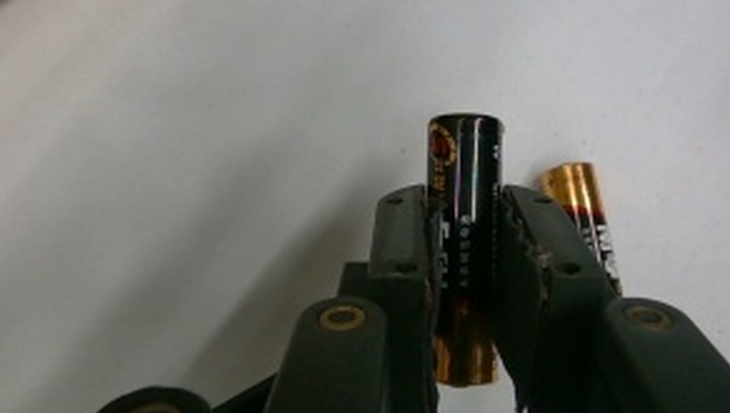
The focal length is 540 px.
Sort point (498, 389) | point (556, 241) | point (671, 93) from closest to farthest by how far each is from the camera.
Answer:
point (556, 241)
point (498, 389)
point (671, 93)

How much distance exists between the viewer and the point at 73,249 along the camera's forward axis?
0.469 feet

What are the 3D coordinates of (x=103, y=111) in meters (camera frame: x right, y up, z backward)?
(-0.070, 0.026, -0.152)

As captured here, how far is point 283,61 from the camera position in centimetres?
15.6

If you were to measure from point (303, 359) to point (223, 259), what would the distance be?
86 mm

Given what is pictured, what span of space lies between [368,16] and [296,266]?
76 millimetres

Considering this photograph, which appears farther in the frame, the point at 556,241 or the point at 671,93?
the point at 671,93

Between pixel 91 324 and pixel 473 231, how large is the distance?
102 millimetres

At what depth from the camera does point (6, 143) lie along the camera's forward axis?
149 mm

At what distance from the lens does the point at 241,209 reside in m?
0.146

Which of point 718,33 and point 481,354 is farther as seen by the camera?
point 718,33

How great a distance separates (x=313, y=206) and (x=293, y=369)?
0.088 m

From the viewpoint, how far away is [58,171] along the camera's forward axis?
0.148 metres

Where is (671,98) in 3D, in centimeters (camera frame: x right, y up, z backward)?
(9.1, 3.2, -15.4)

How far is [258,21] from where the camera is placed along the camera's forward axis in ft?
0.521

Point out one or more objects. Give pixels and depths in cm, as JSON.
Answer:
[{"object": "black battery", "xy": [463, 183], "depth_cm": 8.9}]

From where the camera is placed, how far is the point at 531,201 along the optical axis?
0.293 feet

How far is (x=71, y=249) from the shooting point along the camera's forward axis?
143 mm
